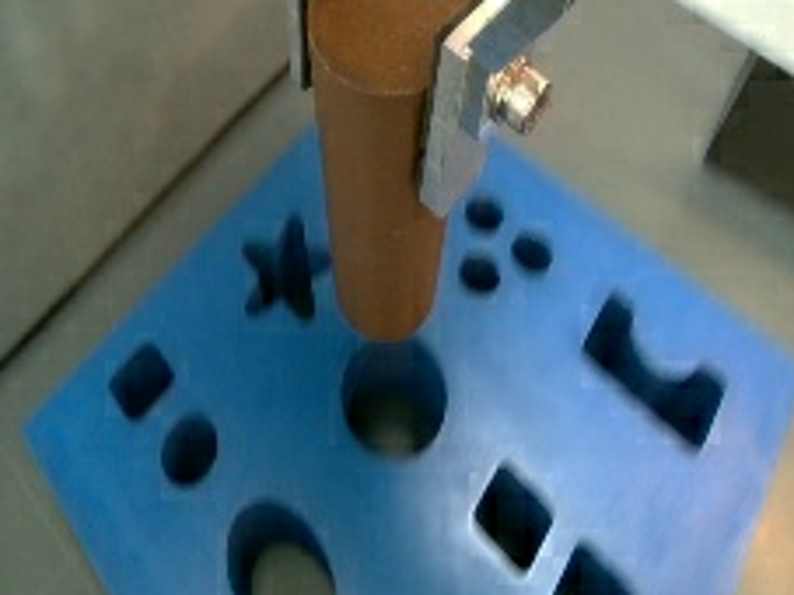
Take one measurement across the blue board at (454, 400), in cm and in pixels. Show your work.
Physical size ~ 30.7 cm
Edge pixels: (47, 400), (792, 400)
Apparent size = 792 - 47 = 745 px
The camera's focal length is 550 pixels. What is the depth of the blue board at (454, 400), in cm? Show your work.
Depth = focal length * physical size / apparent size = 550 * 30.7 / 745 = 22.7 cm
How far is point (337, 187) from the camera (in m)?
0.163
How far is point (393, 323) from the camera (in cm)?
20.7
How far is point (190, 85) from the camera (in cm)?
35.1
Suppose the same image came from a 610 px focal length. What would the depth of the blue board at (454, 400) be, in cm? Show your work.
Depth = focal length * physical size / apparent size = 610 * 30.7 / 745 = 25.1 cm
